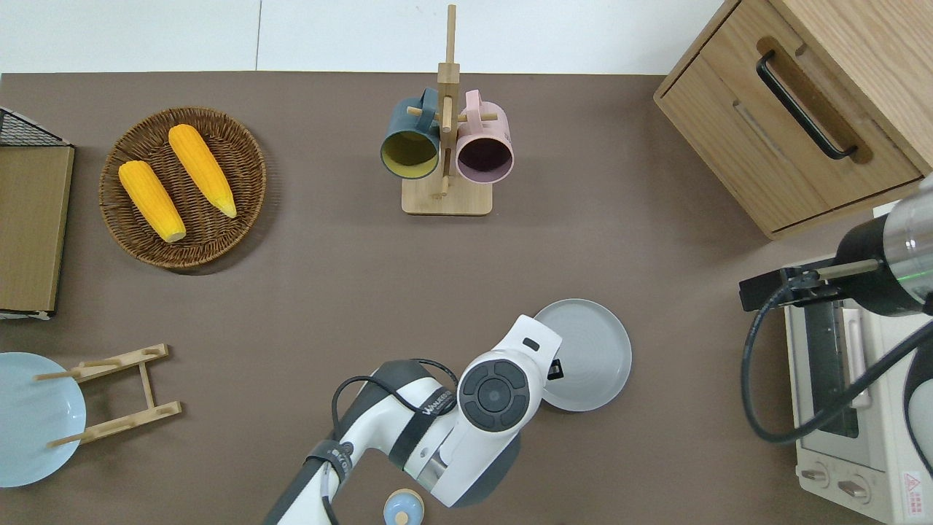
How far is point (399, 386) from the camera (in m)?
0.544
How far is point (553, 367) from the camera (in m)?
0.723
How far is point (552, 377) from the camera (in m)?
0.733
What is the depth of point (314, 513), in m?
0.428
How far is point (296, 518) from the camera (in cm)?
42.1
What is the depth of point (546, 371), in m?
0.622
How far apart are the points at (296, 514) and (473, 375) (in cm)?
19.4
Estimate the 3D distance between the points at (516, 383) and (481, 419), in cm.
4.8
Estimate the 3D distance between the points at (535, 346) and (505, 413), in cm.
16.2
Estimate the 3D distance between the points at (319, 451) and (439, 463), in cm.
12.0
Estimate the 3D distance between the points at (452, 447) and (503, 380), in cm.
8.7
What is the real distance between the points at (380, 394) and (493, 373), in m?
0.130
